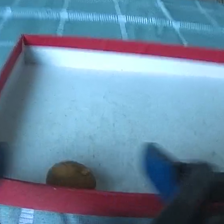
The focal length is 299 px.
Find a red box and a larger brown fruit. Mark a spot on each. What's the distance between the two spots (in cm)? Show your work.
Red box: at (67, 199), depth ≈ 15.8 cm
Larger brown fruit: at (70, 174), depth ≈ 17.0 cm
Offset in the image plane ≈ 1.1 cm
Depth offset = 17.0 − 15.8 = 1.2 cm
Straight-line distance = √(offset in the image plane² + depth offset²) = √(1.1² + 1.2²) = 1.6 cm
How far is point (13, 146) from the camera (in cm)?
21.9
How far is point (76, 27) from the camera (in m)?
0.424
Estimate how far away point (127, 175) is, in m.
0.201
